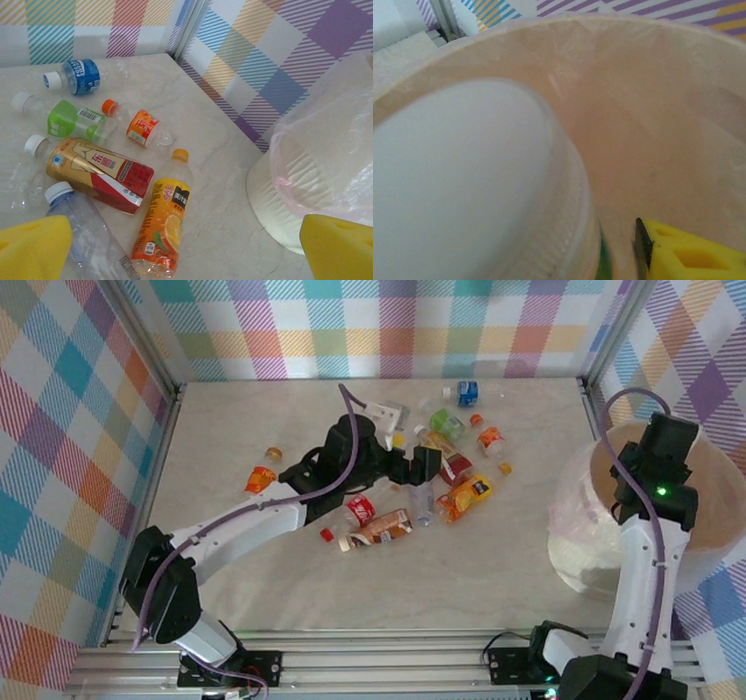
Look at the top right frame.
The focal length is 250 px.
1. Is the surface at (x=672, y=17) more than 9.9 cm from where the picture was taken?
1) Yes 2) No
1
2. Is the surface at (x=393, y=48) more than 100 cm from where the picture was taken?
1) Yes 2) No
2
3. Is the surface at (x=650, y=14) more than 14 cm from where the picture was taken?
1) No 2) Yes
2
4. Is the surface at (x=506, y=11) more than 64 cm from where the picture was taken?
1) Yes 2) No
2
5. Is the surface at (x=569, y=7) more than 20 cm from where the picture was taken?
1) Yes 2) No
1
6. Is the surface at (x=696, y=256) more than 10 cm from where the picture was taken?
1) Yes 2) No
2
